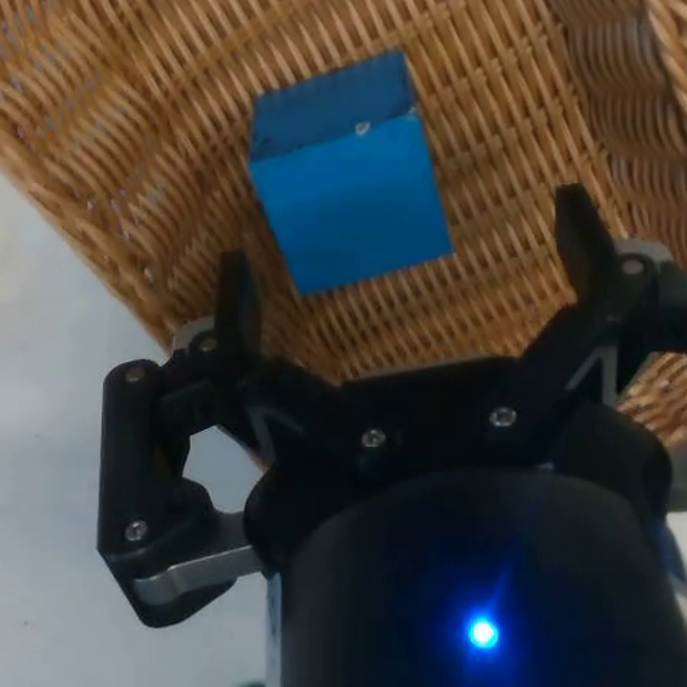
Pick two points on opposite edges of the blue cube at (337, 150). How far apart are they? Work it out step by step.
True span ~ 6.8 cm
Opposite edges: (316, 77), (374, 275)
Apparent span = sqrt((374 - 316)**2 + (275 - 77)**2) = 206 px
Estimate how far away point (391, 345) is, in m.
0.357
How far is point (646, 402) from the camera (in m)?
0.338
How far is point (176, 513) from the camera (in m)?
0.145
